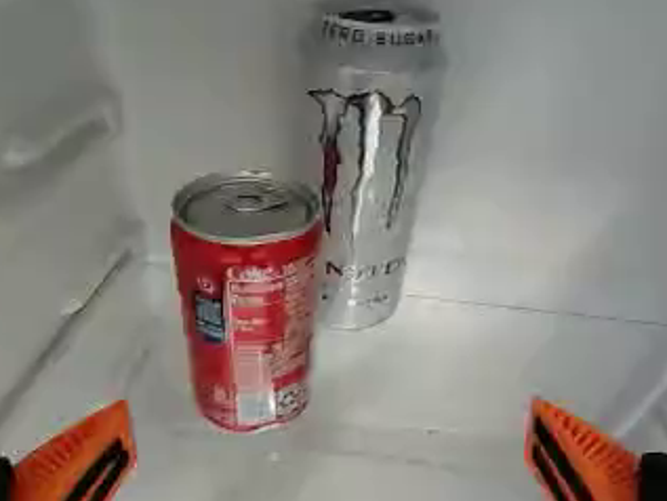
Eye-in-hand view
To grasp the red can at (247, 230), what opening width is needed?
Around 49 millimetres
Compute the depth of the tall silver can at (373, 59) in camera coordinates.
Around 194 millimetres
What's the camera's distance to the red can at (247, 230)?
Around 170 millimetres
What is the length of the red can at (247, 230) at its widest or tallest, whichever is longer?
Around 109 millimetres
